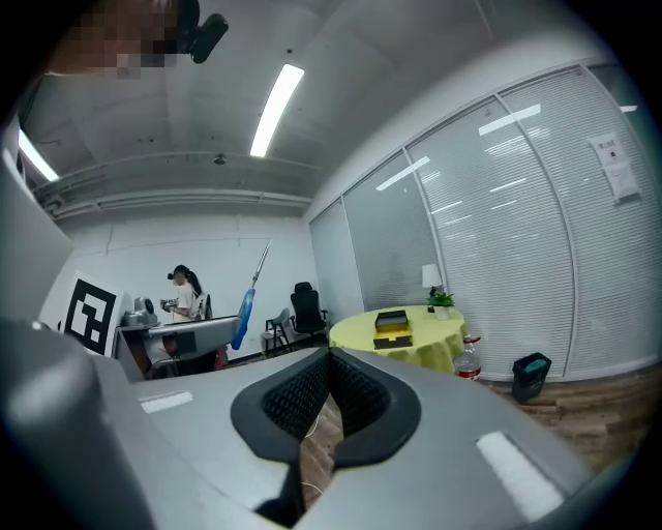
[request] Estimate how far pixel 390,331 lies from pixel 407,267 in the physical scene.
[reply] Approx. 0.88 meters.
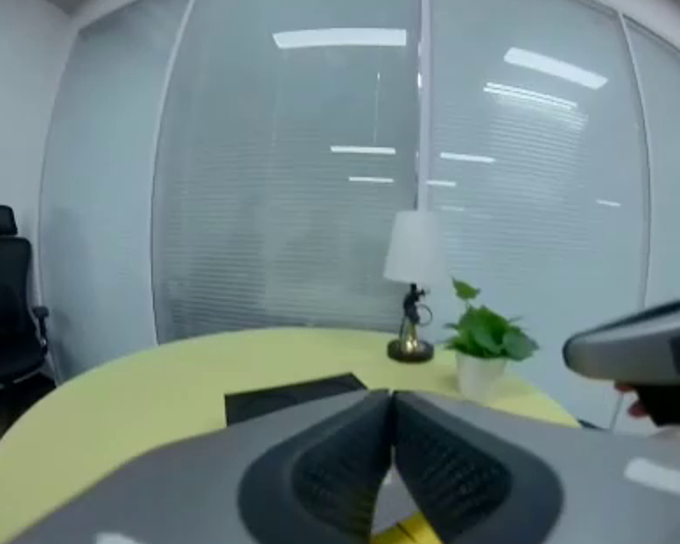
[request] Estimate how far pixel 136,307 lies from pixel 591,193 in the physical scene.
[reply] Approx. 2.00 meters.
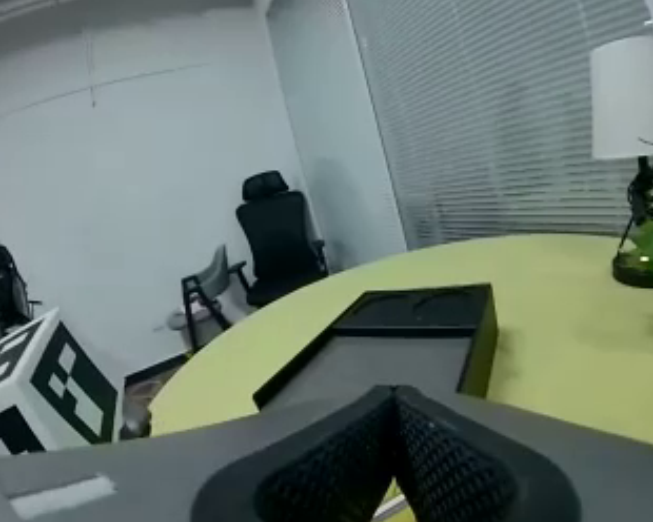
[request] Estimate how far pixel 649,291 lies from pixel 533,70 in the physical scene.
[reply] Approx. 0.61 meters.
